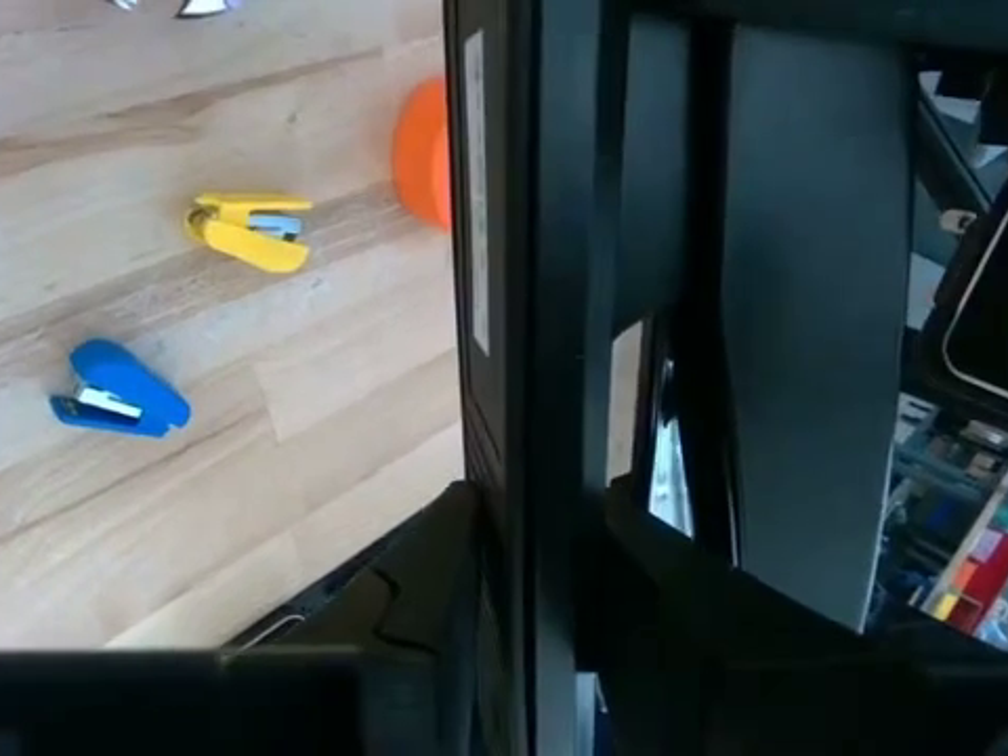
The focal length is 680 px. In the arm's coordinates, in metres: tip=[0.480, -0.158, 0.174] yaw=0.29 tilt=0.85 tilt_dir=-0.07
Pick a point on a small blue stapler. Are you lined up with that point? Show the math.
Small blue stapler: at (122, 393)
Going straight down, the gripper lands at: (93, 230)
Offset right in the image: about -0.013 m, after correcting for the viewing angle (in raw pixels, the point is right of the landing spot)
Offset up in the image: about -0.046 m
Image right, in the arm's axes = (cos(yaw), sin(yaw)) = (cos(0.29), sin(0.29)) = (0.958, 0.286)
Image up, in the arm's axes = (-sin(yaw), cos(yaw)) = (-0.286, 0.958)
Move = offset right * image right + offset up * image up = -0.013 * (0.958, 0.286) + (-0.046) * (-0.286, 0.958) = (0.001, -0.048) m
Target = tip + move = (0.480, -0.158) + (0.001, -0.048) = (0.481, -0.206) m
Length of the move = sqrt(0.001^2 + (-0.048)^2) = 0.048 m
Lined up (within 0.02 m)? 0.048 >= 0.02, so no
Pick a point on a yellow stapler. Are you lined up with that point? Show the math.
Yellow stapler: at (253, 232)
Going straight down, the gripper lands at: (93, 230)
Offset right in the image: about 0.041 m
Offset up in the image: about -0.008 m
Image right, in the arm's axes = (cos(yaw), sin(yaw)) = (cos(0.29), sin(0.29)) = (0.958, 0.286)
Image up, in the arm's axes = (-sin(yaw), cos(yaw)) = (-0.286, 0.958)
Move = offset right * image right + offset up * image up = 0.041 * (0.958, 0.286) + (-0.008) * (-0.286, 0.958) = (0.042, 0.004) m
Target = tip + move = (0.480, -0.158) + (0.042, 0.004) = (0.522, -0.154) m
Length of the move = sqrt(0.042^2 + 0.004^2) = 0.042 m
Lined up (within 0.02 m)? 0.042 >= 0.02, so no
